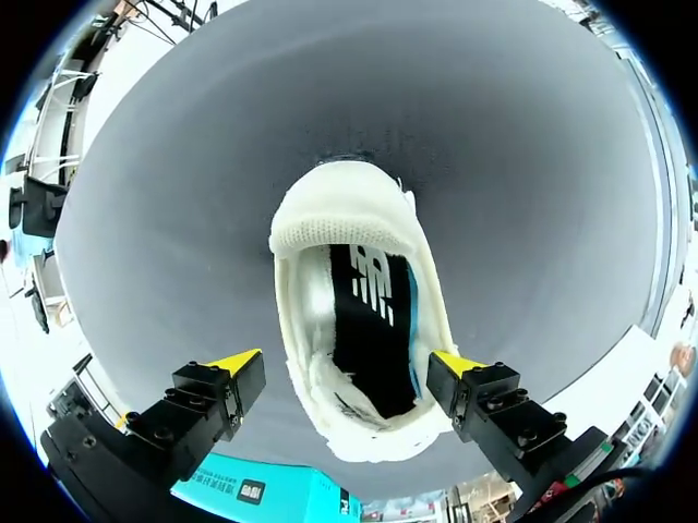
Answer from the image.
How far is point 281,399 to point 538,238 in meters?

0.328

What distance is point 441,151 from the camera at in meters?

0.151

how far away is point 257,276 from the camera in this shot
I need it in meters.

0.190

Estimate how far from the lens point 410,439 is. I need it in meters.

0.111

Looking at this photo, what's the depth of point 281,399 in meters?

0.235

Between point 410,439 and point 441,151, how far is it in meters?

0.204

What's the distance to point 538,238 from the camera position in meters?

0.163

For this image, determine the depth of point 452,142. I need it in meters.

0.148

